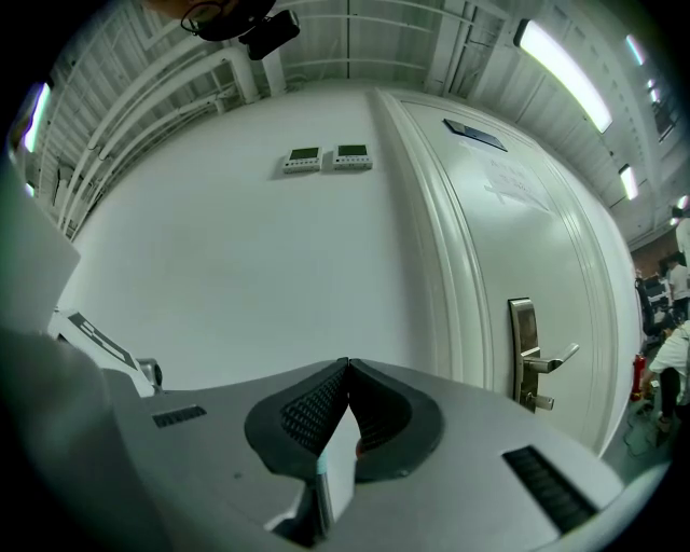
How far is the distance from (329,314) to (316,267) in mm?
74

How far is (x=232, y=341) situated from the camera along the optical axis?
213mm

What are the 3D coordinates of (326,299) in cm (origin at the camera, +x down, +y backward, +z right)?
(3.4, -23.5, -3.1)

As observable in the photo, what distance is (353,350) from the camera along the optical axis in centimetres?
21.3

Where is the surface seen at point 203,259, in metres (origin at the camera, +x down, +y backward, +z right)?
(-0.032, -0.257, -0.281)

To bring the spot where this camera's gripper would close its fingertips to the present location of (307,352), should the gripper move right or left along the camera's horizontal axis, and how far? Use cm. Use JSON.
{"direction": "left", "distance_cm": 4.8}

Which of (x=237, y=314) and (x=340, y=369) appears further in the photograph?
(x=237, y=314)

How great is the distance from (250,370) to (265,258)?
0.586ft

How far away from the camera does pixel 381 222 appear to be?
0.278 meters

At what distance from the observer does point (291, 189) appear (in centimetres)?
30.6

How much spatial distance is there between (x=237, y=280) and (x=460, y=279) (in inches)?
14.70

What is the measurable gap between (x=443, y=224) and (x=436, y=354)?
0.222m

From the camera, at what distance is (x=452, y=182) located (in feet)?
1.067

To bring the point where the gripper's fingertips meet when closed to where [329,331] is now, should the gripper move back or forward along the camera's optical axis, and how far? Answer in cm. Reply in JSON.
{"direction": "forward", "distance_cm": 11.4}

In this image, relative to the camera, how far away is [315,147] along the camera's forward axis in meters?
0.339

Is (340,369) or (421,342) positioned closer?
(340,369)

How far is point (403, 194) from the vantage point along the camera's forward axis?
30.1 cm

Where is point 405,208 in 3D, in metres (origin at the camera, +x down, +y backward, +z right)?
(-0.129, -0.289, 0.112)

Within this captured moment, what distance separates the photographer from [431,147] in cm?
37.6

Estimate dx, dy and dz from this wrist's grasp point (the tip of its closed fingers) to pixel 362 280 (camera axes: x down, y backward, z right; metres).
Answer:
(-0.045, -0.138, 0.031)

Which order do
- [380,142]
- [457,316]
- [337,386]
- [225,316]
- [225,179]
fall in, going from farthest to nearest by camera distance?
[380,142], [225,179], [225,316], [457,316], [337,386]

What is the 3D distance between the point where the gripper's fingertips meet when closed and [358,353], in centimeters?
12.0

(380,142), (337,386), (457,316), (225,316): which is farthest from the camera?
(380,142)

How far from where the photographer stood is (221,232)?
10.83 inches

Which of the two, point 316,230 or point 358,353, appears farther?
point 316,230

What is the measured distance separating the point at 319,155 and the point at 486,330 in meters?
0.489

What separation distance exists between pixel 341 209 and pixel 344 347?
23.3cm
